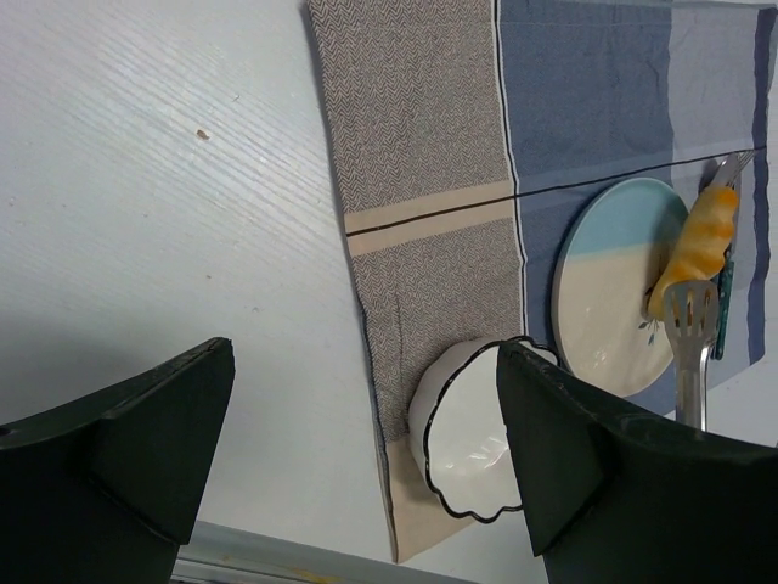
- Is the glossy round plate located at (614, 256) still farther away than 110 mm along the line the tool tip is pointing? Answer yes or no.
- yes
- Which way should the end effector shift to line up with the glossy round plate located at (614, 256), left or right?
- right
- How far do I shift left or right to line up with the white bowl located at (460, 450) in mm?
- right 69 mm
- how much further forward from fingertips to the white bowl located at (460, 450)
Use mm.
- about 64 mm
